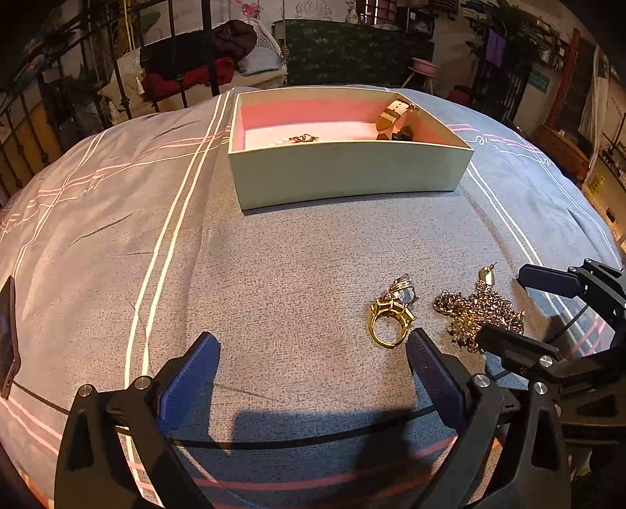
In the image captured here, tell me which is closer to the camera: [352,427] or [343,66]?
[352,427]

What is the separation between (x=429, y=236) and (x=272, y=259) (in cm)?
11.1

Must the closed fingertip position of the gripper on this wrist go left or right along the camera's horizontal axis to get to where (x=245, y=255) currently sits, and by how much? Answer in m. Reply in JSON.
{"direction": "left", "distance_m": 0.041}

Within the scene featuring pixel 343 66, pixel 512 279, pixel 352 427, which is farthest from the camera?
pixel 343 66

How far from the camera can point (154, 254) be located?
0.155 metres

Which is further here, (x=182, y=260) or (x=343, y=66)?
(x=343, y=66)

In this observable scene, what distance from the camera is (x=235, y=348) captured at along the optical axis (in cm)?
11.1

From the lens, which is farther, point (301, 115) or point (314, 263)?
point (301, 115)

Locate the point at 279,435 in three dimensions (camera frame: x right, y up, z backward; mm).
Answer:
(-14, -74, -84)

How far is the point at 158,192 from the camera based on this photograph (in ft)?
0.660

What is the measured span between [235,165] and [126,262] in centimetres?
11.6

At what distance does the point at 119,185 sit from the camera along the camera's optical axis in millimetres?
215

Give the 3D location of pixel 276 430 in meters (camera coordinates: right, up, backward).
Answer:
(-0.016, -0.072, -0.085)

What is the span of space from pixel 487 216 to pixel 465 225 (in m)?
0.038

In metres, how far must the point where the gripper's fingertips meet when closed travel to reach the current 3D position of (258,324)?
0.030

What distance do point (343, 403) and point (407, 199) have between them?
0.159m

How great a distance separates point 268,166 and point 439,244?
12.8 centimetres

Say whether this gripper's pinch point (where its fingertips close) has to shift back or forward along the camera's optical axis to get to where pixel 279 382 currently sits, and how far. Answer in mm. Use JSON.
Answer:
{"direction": "back", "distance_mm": 30}

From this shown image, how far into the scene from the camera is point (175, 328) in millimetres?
118

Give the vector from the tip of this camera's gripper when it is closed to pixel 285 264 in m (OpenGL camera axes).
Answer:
(-0.016, 0.035, -0.011)

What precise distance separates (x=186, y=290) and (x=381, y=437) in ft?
0.442

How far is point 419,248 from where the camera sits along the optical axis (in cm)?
15.1

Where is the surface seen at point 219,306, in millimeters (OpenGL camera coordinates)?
(-52, -24, -125)

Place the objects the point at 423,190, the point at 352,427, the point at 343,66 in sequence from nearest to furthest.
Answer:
the point at 352,427, the point at 423,190, the point at 343,66

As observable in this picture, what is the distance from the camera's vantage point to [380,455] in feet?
0.255

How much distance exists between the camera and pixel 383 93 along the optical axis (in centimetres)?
23.6

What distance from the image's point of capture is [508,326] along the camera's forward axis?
11.2 cm
